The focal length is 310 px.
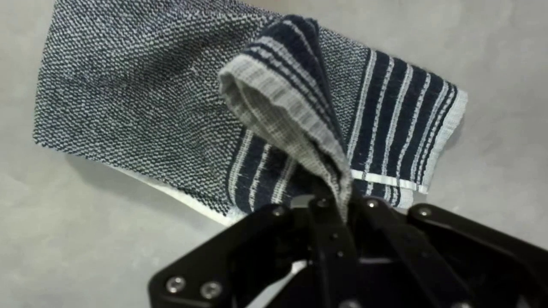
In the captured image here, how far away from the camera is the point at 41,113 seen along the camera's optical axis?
0.240 metres

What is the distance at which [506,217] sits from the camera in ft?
1.173

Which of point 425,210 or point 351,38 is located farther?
point 351,38

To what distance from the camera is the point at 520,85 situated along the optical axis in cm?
33.8

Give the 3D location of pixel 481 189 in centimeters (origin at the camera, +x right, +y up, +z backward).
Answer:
(22.8, -3.8, -34.8)

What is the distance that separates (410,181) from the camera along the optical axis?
1.018 ft

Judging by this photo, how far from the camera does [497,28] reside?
32.6 cm

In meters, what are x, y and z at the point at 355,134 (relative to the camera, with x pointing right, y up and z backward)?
(0.076, 0.020, -0.297)

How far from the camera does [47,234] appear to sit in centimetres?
29.5

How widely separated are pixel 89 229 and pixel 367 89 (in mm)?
295

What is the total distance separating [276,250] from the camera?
12.1 centimetres

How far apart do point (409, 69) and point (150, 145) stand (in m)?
0.243

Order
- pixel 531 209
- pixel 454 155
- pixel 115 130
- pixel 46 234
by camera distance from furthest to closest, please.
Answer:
pixel 531 209, pixel 454 155, pixel 46 234, pixel 115 130

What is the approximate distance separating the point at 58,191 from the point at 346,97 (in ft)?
0.921

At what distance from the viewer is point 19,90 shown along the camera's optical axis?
271mm

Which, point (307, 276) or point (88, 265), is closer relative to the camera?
point (307, 276)

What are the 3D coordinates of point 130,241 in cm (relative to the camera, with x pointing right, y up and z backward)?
(-14.1, -8.3, -30.5)

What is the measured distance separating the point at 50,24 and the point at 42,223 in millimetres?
178

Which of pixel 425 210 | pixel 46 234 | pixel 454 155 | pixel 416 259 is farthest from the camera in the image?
pixel 454 155

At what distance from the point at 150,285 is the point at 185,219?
9.23 inches

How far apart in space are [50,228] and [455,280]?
33.8 centimetres

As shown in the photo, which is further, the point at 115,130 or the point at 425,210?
the point at 115,130

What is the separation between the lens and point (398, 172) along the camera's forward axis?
1.005 ft
